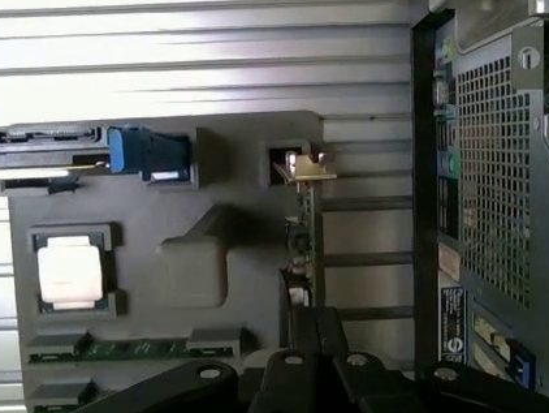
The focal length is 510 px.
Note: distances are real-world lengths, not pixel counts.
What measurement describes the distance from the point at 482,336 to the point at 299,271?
0.428 feet

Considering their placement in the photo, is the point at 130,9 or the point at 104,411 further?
the point at 130,9

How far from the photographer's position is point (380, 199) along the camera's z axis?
0.361 metres

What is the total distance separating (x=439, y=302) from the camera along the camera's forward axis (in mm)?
348

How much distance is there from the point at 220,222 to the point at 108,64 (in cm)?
15.0

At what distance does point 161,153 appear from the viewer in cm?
24.8

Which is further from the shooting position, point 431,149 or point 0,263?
point 0,263

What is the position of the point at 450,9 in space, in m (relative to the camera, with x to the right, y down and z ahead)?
(0.099, -0.111, 0.282)

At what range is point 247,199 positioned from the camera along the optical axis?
1.169ft

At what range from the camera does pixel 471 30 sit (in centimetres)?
26.7

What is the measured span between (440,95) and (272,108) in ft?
0.366

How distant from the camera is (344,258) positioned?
367 millimetres

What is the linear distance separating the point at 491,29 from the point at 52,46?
0.282 meters

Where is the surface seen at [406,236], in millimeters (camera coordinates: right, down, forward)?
(93, 21, 363)

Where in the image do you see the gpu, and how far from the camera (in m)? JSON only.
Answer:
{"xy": [302, 232], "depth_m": 0.293}

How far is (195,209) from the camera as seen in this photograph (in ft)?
1.172

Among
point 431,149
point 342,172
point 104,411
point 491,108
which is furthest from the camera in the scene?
point 342,172

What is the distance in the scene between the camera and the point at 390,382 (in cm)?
10.2
